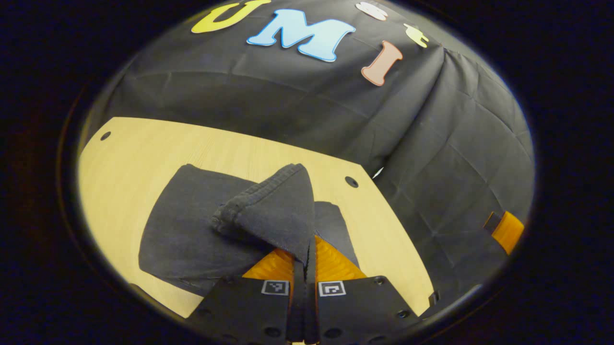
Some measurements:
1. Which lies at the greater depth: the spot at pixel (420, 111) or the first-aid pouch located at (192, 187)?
not in this picture
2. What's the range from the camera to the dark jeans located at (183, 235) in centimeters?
14.6
